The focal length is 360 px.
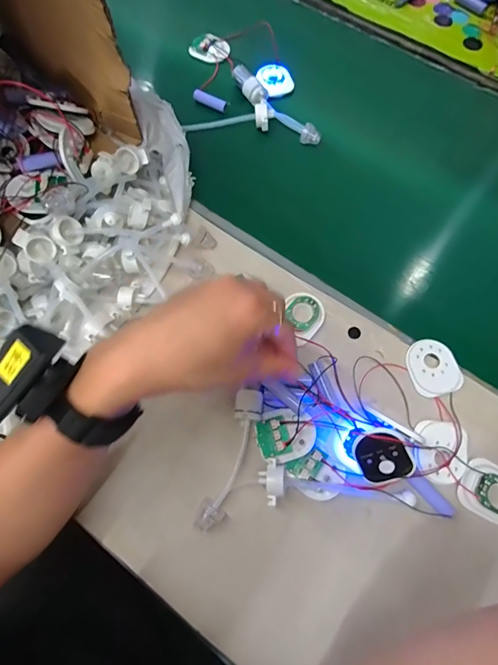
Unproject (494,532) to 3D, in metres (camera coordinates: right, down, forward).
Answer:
(0.223, 0.182, 0.328)

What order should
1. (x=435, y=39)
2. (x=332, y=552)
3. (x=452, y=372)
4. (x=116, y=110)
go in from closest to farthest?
(x=332, y=552), (x=452, y=372), (x=116, y=110), (x=435, y=39)

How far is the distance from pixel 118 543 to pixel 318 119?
0.689 metres

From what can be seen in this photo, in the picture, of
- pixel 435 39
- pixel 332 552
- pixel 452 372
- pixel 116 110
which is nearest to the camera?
pixel 332 552

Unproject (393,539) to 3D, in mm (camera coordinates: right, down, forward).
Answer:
(132, 189, 330)

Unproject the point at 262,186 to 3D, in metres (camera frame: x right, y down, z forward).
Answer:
(0.024, -0.256, 0.633)

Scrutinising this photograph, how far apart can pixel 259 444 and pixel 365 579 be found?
0.148 meters

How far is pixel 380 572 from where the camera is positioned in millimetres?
323

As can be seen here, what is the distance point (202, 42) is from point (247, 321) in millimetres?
535

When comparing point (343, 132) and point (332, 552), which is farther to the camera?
point (343, 132)

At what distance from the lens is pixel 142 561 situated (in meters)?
0.328

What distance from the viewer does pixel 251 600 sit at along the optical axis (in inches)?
12.60

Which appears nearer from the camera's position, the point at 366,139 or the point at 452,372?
the point at 452,372

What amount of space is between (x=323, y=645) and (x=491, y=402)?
27.0 centimetres

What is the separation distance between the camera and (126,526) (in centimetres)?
34.0

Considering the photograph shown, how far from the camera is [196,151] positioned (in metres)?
0.549

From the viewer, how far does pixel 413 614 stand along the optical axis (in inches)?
12.37

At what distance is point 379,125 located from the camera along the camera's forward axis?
61.9cm

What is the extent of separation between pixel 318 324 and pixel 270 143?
1.201ft

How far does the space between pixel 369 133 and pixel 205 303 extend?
1.846 feet

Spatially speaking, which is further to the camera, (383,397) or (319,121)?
(319,121)

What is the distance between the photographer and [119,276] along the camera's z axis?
0.389m

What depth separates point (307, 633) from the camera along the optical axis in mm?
311
